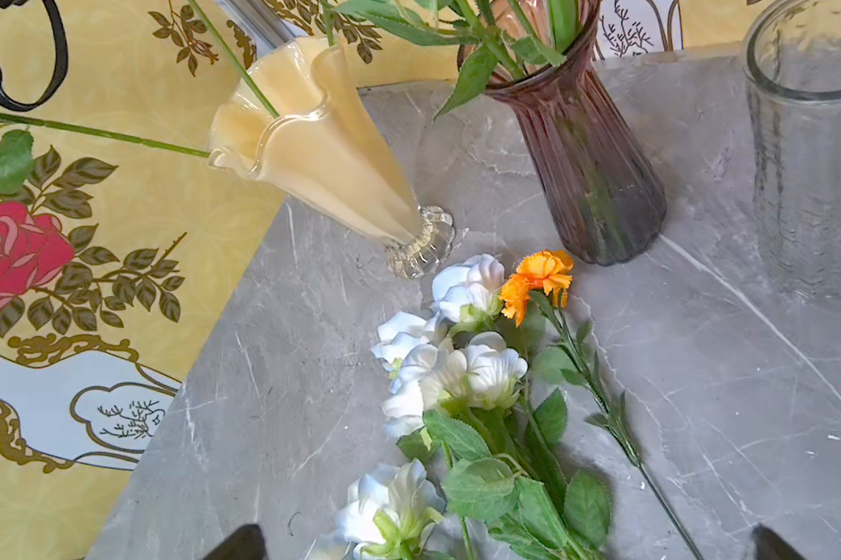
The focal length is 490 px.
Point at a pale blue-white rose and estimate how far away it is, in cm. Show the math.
Pixel: (389, 516)
Edges: (362, 476), (416, 551)
Size in pixels = √((416 - 362)² + (551 - 476)²) = 92 px
Actual size ≈ 7.4 cm
Distance from the camera = focal length × actual size / size in pixels = 490 × 7.4 / 92 = 39.4 cm
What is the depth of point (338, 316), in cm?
59.0
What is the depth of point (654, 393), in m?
0.39
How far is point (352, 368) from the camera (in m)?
0.54
